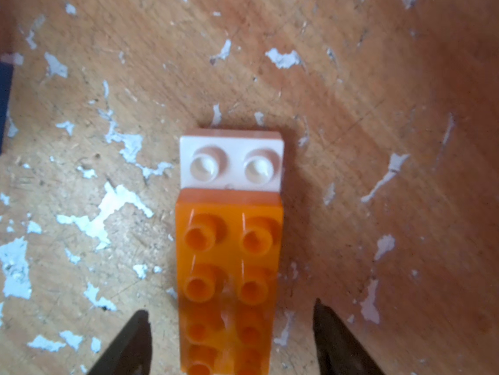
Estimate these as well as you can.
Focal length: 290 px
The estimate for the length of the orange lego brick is 5.9 cm.
